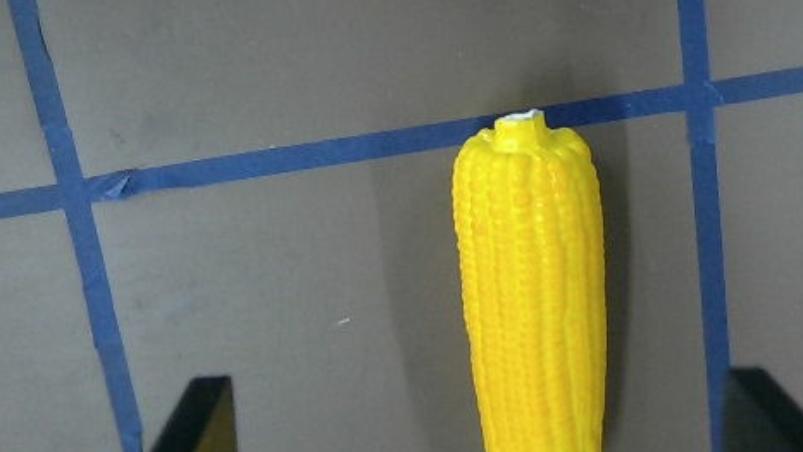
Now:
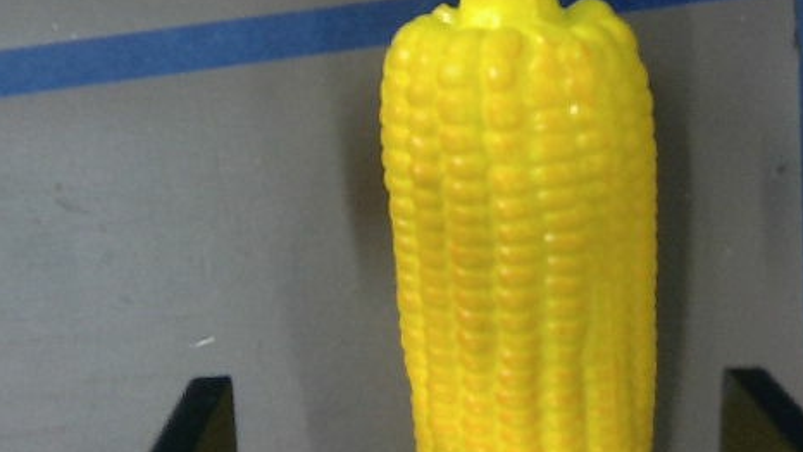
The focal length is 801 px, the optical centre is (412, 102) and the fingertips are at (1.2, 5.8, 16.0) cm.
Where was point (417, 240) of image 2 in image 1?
[475, 261]
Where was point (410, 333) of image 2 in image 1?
[471, 311]
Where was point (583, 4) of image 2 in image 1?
[561, 132]
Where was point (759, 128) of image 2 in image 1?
[667, 191]
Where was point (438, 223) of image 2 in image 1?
[487, 252]
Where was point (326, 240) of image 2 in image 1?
[415, 260]
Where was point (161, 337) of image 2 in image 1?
[317, 319]
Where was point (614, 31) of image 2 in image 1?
[577, 150]
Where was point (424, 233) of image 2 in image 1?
[479, 258]
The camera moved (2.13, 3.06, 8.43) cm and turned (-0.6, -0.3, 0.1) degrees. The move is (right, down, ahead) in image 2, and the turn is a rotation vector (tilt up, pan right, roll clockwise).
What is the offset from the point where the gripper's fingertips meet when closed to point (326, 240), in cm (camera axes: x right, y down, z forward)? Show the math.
In image 1: (415, 260)
Lens distortion: small
Without the rotation = (415, 260) rotated by (0.6, 0.3, -0.1) degrees = (419, 251)
Shift in x = 419 - 326 = 93 px
Pixels from centre = 419 - 412 = 7 px
Depth = (focal length * move right - pixels from centre * move ahead) / shift = (801 * 2.13 - 7 * 8.43) / 93 = (1706.13 - 59.01) / 93 = 1647.12 / 93 = 17.7 cm
Right of the camera = (x - centre x) * depth / focal length = (326 - 412) * 17.7 / 801 = -1.9 cm
Down from the camera = (y - centre y) * depth / focal length = (240 - 102) * 17.7 / 801 = 3.0 cm
Offset = (right, down, depth) - fingertips = (-1.9, 3.0, 17.7) - (1.2, 5.8, 16.0) = (-3.1, -2.8, 1.7) cm
Between the fingers? no
